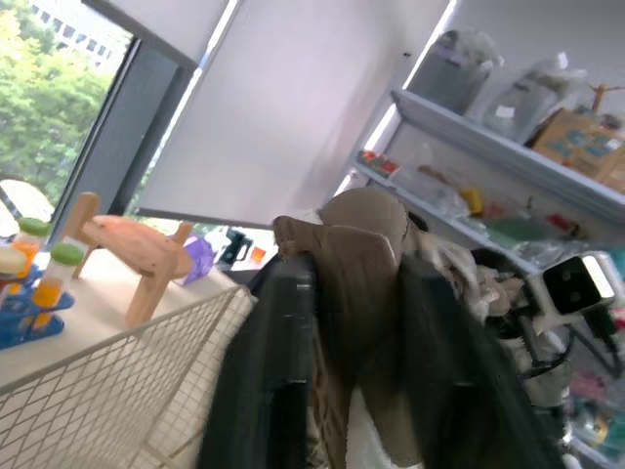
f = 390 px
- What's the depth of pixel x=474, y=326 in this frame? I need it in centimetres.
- The depth is 7.0cm.
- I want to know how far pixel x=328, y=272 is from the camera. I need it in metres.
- I'd estimate 0.090m.
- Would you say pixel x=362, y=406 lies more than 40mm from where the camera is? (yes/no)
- Yes.
